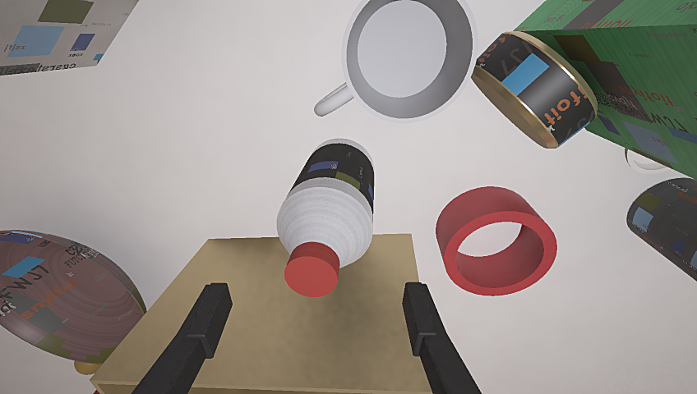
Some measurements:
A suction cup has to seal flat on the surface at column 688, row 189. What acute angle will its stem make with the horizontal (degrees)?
0
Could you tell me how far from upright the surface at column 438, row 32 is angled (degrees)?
90
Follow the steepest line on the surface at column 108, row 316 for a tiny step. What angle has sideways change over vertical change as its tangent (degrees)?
57
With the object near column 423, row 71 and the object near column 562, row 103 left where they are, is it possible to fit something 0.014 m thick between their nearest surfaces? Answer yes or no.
No
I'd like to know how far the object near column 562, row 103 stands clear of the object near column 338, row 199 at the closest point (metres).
0.104
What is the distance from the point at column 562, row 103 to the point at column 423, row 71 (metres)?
0.108
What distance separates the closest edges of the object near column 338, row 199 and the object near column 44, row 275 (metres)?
0.226
